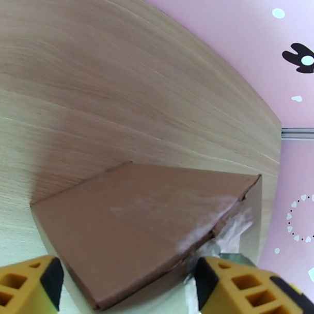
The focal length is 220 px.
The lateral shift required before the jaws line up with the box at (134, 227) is 2mm to the right.
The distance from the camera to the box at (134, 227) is 111mm.
